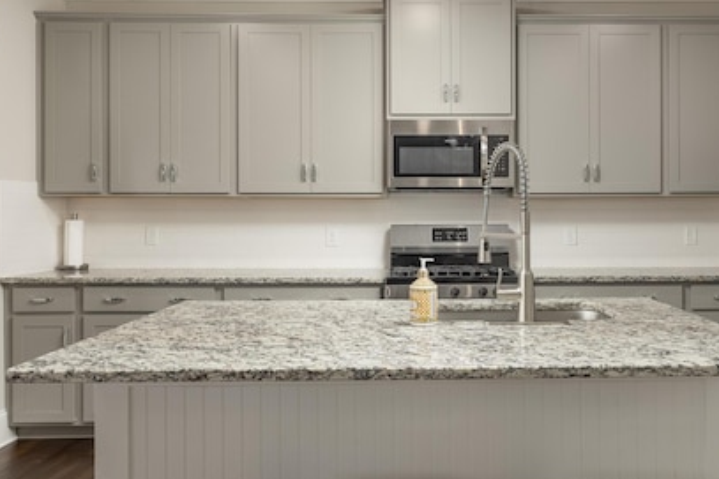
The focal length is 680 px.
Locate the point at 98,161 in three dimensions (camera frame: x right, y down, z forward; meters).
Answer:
(-1.52, -0.46, 4.19)

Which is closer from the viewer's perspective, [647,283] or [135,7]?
[647,283]

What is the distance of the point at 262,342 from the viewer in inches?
69.0

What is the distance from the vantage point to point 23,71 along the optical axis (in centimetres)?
409

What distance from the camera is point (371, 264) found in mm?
4394

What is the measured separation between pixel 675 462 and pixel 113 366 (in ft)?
4.55

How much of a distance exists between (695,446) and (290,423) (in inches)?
41.2

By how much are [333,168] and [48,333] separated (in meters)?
1.79

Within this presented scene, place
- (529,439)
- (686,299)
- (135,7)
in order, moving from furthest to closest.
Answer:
(135,7) > (686,299) > (529,439)

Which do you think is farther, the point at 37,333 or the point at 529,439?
the point at 37,333

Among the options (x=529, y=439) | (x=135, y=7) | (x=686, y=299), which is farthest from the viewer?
(x=135, y=7)

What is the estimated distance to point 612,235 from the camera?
4275 millimetres

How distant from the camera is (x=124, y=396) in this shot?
1809 millimetres

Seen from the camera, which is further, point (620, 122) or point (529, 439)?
point (620, 122)

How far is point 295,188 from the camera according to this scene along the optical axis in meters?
4.11

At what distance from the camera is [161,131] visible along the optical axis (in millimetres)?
4171

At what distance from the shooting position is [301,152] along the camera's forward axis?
409cm

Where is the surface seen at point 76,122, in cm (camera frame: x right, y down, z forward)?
(-164, -69, 419)

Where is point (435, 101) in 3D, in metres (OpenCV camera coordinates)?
(0.45, -0.81, 3.95)

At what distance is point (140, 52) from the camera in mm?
4157

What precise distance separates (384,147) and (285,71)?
739mm

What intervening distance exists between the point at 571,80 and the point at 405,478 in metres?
2.89

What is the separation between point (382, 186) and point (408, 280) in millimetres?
610
